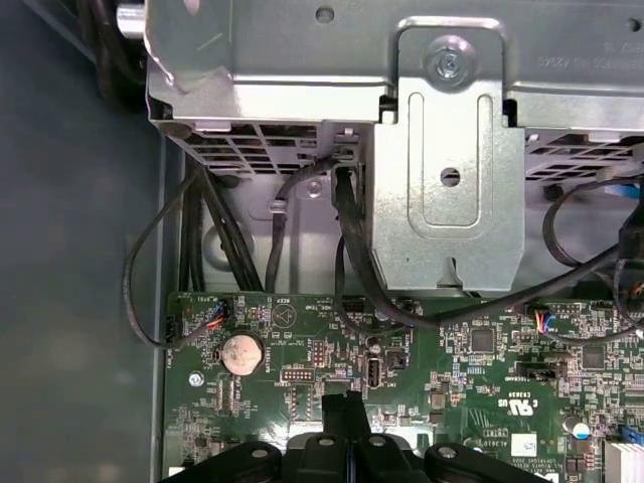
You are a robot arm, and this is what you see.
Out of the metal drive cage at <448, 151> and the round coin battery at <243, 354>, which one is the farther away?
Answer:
Probably the round coin battery.
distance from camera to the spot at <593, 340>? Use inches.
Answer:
The spot at <593, 340> sits about 8.0 in away.
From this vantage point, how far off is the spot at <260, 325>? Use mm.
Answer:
About 205 mm from the camera.
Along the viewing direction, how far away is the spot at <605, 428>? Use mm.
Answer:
The depth is 204 mm.
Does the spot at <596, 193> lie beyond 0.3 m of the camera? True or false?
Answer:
false
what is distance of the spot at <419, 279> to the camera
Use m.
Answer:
Roughly 0.124 m from the viewpoint.
